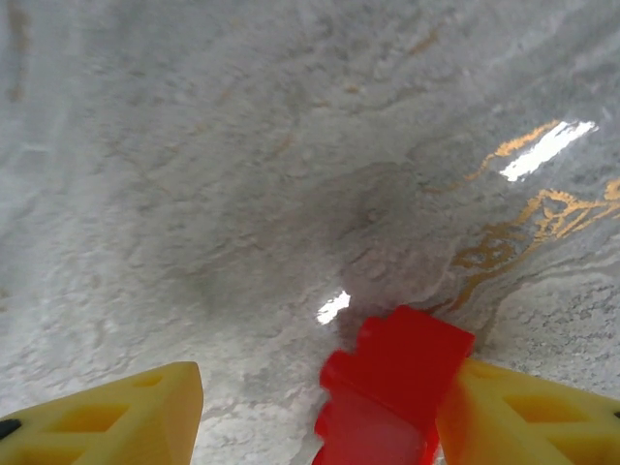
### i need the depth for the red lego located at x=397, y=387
8.3 cm

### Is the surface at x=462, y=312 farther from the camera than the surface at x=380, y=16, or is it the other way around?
the surface at x=462, y=312

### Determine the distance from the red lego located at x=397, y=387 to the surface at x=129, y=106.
8.9 cm

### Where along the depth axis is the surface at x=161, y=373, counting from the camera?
8.2 cm

